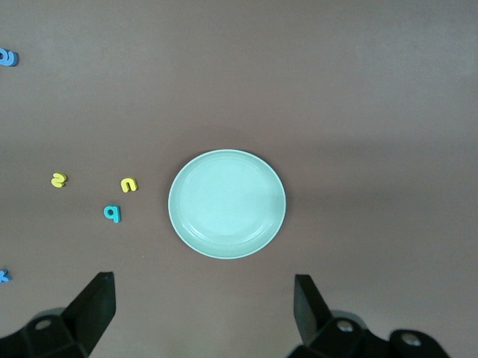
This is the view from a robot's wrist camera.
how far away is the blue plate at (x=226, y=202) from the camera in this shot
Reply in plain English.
Around 21.2 inches.
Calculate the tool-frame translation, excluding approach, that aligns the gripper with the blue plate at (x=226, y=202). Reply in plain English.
The sideways and vertical offset from the gripper's axis to the blue plate at (x=226, y=202) is 0.5 inches to the right and 1.6 inches down.
